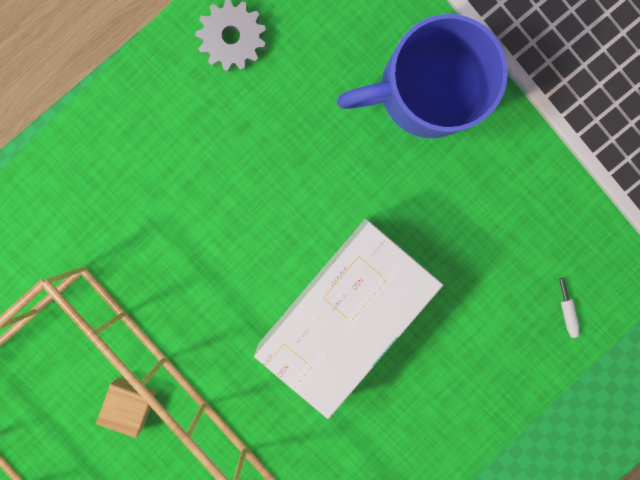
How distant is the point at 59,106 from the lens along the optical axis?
0.861 metres

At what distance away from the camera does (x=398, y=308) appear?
0.795 m

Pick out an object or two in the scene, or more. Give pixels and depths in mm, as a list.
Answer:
- cube (124, 409): 840 mm
- plug (569, 311): 860 mm

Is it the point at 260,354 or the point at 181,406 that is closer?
the point at 260,354

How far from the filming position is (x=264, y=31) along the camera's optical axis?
842mm

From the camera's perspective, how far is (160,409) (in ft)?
2.451

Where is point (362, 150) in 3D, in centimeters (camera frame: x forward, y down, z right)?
(86.3, -6.9, 3.3)

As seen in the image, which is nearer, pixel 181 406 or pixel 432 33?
pixel 432 33

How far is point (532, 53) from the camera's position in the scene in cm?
84.2

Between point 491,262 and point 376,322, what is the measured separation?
0.406ft

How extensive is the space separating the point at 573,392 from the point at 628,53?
263 millimetres

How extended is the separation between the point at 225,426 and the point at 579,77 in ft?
1.244

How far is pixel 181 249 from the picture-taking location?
2.841ft

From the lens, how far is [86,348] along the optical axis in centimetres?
87.0

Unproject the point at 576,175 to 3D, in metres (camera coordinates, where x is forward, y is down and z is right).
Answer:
(0.864, -0.050, 0.198)

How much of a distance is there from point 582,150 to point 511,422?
8.56 inches

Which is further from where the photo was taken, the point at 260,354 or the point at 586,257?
the point at 586,257

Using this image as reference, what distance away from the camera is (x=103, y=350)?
0.745m
